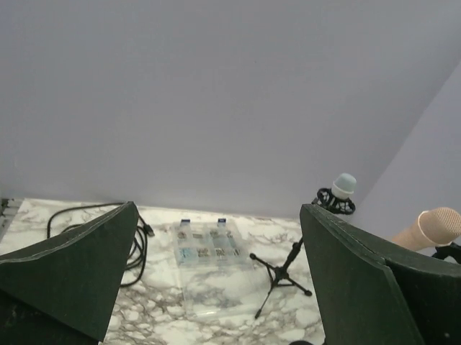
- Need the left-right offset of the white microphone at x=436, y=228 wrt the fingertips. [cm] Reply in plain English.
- 26.9 centimetres to the right or so.
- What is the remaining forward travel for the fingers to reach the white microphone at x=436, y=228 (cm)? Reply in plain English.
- Around 9.7 centimetres to go.
